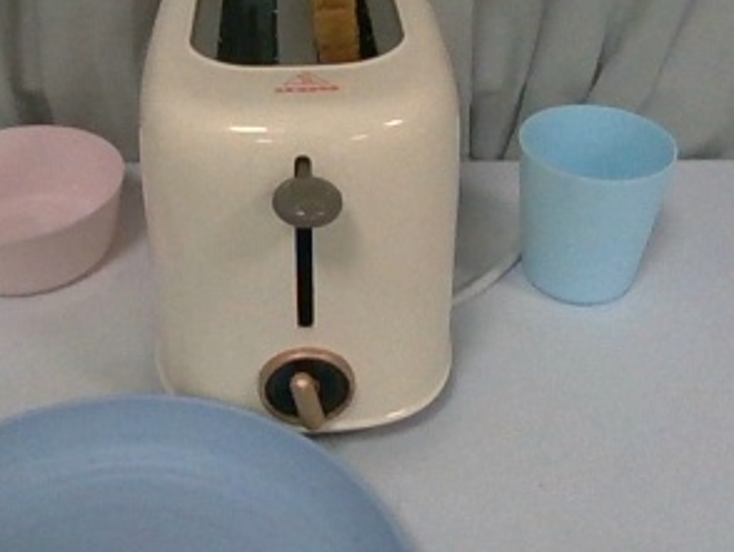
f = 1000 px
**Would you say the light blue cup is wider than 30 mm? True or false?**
true

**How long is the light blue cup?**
103 mm

